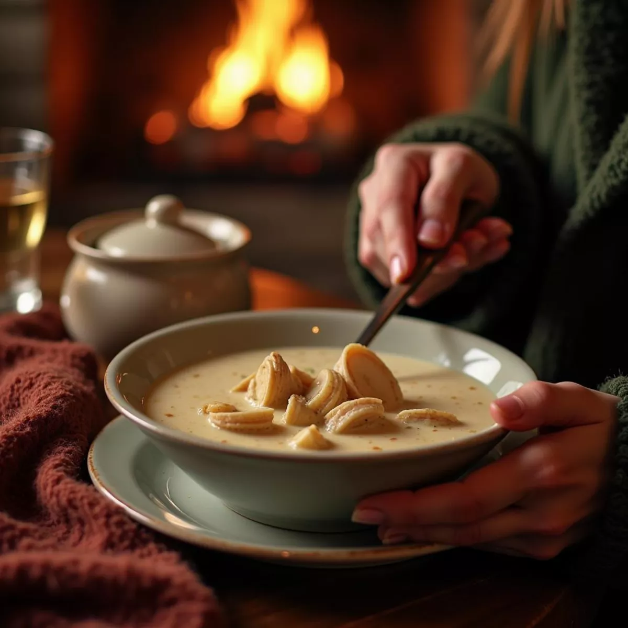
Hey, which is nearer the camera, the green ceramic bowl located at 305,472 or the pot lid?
the green ceramic bowl

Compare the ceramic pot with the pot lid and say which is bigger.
the ceramic pot

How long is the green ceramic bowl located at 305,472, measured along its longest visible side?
roughly 7.2 inches

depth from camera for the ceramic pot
roughly 28.6 inches

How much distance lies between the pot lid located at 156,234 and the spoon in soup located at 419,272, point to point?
roughly 6.4 inches

